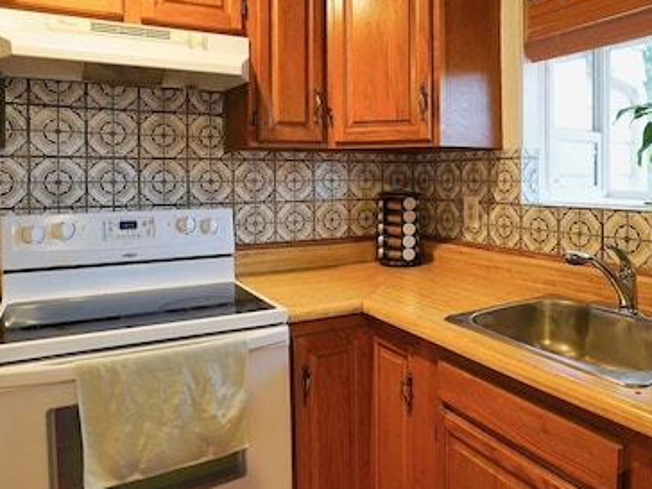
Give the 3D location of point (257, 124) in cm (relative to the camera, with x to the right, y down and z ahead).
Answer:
(-24, -42, 185)

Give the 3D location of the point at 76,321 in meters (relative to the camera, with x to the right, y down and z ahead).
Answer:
(-0.66, 0.20, 1.54)

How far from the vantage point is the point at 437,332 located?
52.6 inches

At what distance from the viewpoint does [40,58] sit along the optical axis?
4.73ft

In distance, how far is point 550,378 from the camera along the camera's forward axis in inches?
39.7

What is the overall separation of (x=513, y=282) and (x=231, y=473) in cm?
107

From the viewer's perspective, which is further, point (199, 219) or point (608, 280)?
point (199, 219)

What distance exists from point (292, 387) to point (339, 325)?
23 cm

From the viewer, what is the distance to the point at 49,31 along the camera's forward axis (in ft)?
4.85

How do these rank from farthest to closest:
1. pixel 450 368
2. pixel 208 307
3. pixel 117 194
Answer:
1. pixel 117 194
2. pixel 208 307
3. pixel 450 368

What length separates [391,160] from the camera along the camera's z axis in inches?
94.5

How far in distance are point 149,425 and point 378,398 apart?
67 cm

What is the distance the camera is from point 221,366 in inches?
57.2

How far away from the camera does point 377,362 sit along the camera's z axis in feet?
5.56

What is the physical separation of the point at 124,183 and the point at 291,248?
0.67m

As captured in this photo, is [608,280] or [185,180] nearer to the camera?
[608,280]

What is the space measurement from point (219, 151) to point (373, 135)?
62 centimetres

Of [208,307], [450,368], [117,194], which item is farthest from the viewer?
[117,194]

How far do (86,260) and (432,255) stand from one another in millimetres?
1302

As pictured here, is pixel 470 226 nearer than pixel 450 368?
No

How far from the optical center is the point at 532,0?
5.68 feet

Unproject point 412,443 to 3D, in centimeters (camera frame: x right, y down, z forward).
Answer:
(25, 56, 154)

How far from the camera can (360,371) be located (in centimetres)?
172
